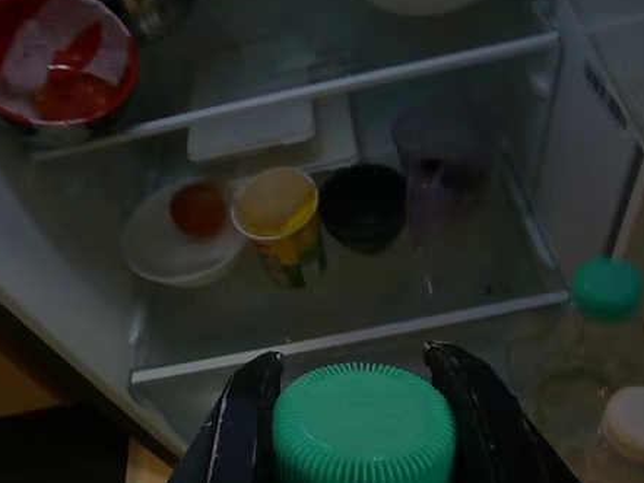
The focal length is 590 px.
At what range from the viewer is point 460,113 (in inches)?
22.59

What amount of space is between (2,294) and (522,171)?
0.486 meters

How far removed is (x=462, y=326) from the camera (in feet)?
1.822

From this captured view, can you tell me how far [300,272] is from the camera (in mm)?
579

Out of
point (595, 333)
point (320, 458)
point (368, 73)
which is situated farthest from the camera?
point (368, 73)

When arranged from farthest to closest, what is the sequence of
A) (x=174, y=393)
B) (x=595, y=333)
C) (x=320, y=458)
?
(x=174, y=393) → (x=595, y=333) → (x=320, y=458)

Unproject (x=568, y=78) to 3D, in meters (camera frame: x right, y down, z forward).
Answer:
(0.188, -0.125, 0.459)

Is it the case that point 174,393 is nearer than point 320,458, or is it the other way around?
point 320,458

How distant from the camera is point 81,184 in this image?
1.832ft

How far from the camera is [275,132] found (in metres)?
0.610

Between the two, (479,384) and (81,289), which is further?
(81,289)

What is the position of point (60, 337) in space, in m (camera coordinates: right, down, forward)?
(-0.223, 0.082, 0.492)

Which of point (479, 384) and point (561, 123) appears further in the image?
point (561, 123)

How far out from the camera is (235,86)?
653 mm

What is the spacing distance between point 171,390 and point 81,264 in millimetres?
165

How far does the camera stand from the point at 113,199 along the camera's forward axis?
0.615 metres

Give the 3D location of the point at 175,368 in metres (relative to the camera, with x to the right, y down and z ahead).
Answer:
(-0.145, 0.125, 0.574)

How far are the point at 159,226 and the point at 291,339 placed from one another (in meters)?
0.196

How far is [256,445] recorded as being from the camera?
0.255 ft

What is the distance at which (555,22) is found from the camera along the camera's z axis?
458 mm

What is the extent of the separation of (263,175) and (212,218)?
4.19 inches

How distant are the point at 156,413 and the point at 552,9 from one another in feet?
1.764

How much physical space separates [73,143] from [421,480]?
1.459 ft
